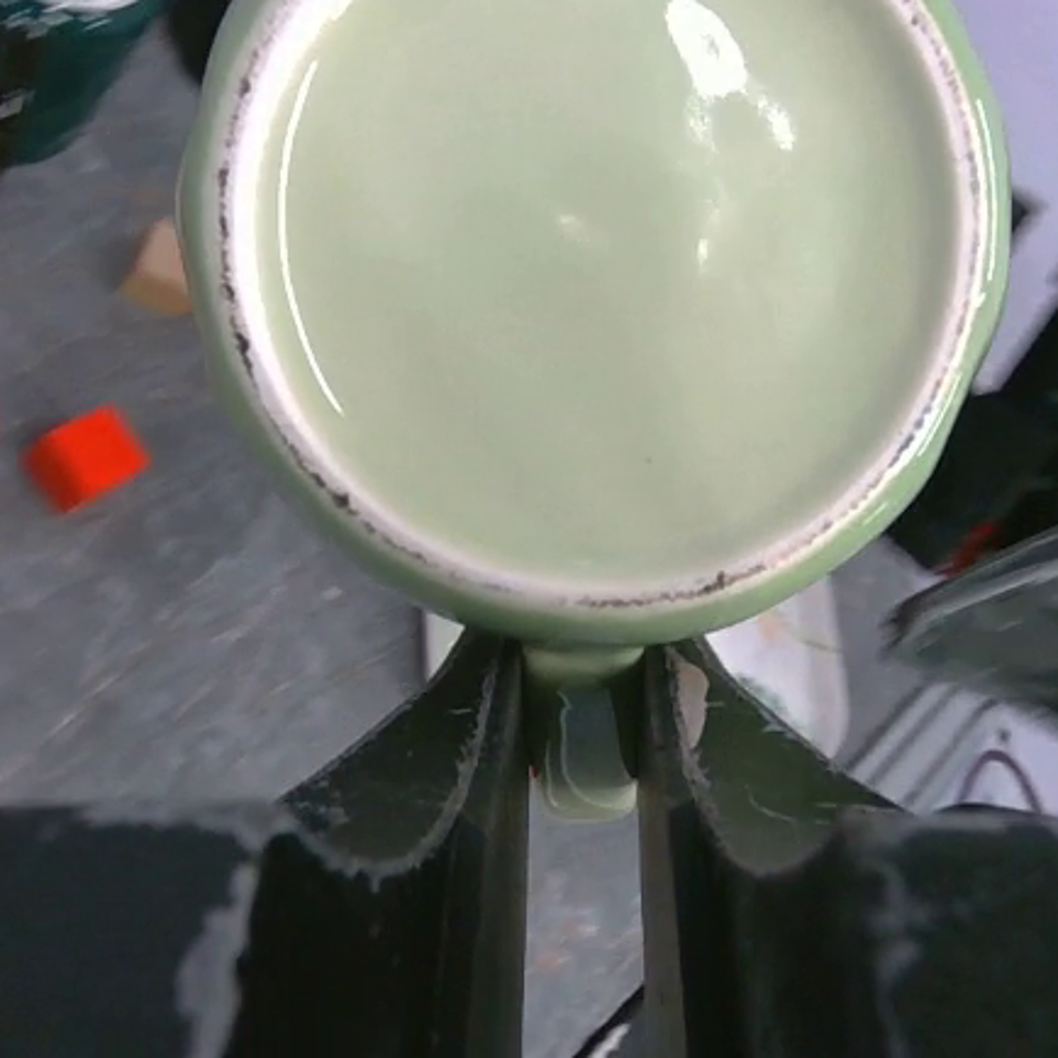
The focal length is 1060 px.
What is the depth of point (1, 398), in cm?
36.5
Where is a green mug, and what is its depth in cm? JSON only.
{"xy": [593, 215], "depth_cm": 9.3}
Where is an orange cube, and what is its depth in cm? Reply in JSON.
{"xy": [84, 459], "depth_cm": 35.4}
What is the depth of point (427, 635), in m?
0.457
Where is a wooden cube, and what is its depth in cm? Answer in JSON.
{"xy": [154, 288], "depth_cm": 40.3}
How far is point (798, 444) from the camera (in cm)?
9.7
